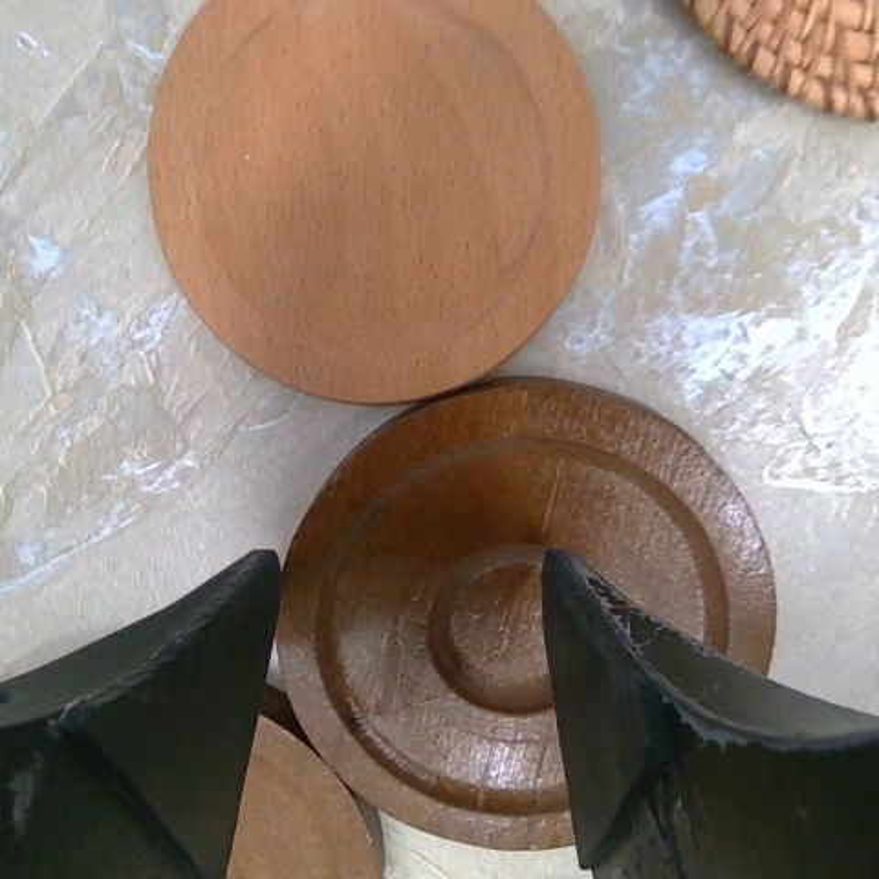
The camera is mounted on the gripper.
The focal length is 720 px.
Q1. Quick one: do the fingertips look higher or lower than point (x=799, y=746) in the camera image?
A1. In the camera image, the fingertips appear higher than point (x=799, y=746).

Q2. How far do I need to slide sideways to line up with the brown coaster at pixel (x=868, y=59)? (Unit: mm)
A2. Should be 90 millimeters to the right.

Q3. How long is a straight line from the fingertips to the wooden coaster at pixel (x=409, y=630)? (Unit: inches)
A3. I'd put it at 0.8 inches.

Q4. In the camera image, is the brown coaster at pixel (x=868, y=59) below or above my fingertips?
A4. In the camera image, the brown coaster at pixel (x=868, y=59) is above the fingertips.

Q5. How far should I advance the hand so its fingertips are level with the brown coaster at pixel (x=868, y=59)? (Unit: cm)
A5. Roughly 6.5 centimeters ahead of the tips.

